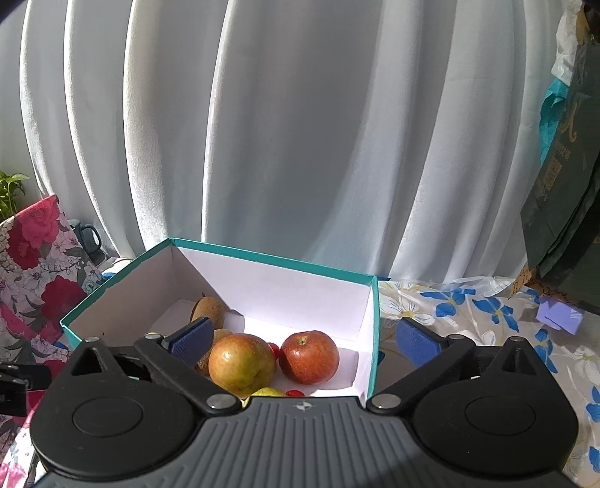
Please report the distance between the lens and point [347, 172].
16.8 in
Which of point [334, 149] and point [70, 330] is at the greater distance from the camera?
point [334, 149]
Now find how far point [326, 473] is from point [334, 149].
16.6 in
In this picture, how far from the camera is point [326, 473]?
1.4 in
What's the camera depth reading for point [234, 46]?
11.6 in
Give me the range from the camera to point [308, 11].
11.3 in
